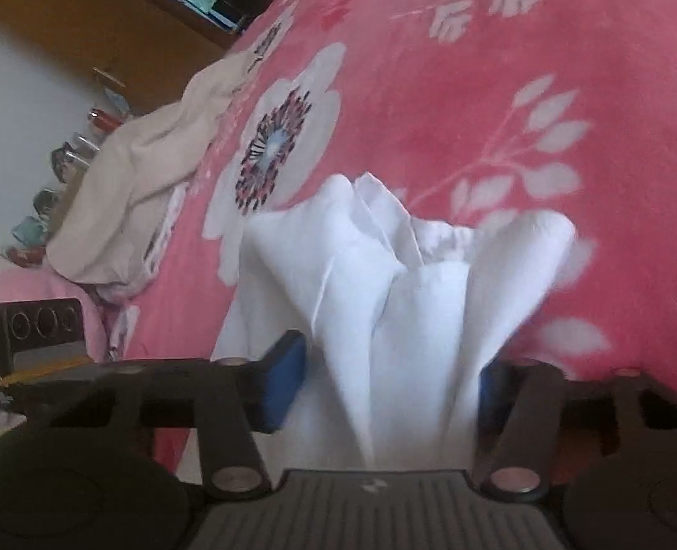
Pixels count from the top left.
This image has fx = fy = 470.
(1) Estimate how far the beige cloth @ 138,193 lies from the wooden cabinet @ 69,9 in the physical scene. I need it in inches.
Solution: about 82.5 in
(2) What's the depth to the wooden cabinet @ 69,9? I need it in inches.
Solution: about 75.6 in
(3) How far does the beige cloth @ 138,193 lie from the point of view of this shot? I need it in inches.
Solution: about 26.6 in
